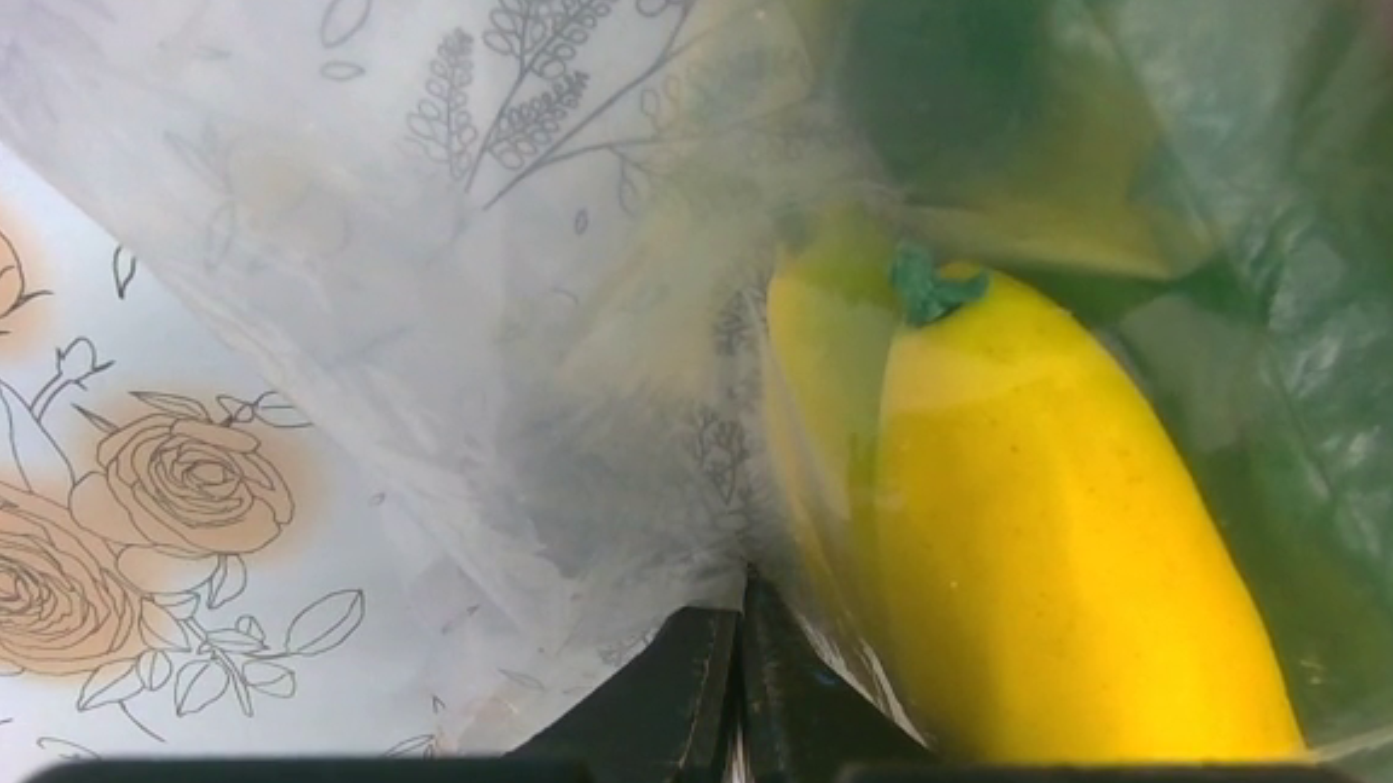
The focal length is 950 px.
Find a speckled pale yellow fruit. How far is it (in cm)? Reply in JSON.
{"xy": [1070, 615], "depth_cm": 9.9}
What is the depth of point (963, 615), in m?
0.104
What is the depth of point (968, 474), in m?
0.101
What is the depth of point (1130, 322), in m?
0.119
